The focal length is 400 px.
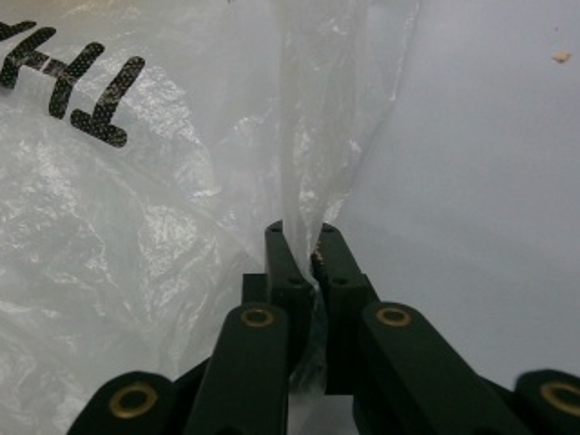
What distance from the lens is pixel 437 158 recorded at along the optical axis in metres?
0.129

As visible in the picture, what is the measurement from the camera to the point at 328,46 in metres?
0.129

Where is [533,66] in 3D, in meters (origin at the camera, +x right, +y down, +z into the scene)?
(0.085, -0.053, 0.143)

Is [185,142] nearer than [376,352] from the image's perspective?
No

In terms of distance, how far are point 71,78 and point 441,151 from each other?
0.123 m

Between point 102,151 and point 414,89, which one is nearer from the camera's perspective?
point 102,151

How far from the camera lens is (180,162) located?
110mm

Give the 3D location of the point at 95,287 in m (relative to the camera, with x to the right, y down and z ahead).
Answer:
(-0.047, 0.017, 0.092)

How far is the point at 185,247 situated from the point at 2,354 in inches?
1.87

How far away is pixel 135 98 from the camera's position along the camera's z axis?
0.121 m

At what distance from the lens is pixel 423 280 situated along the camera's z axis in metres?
0.115

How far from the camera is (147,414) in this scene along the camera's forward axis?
52 millimetres

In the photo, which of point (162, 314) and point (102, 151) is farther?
point (102, 151)

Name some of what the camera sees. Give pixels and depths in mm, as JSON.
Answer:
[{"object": "bag", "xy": [57, 182], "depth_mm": 108}]

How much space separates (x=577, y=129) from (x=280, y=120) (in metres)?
0.098

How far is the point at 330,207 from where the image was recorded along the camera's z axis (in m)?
0.102

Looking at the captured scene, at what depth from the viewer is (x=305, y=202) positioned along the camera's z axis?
0.100 meters

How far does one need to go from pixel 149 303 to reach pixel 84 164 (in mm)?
49
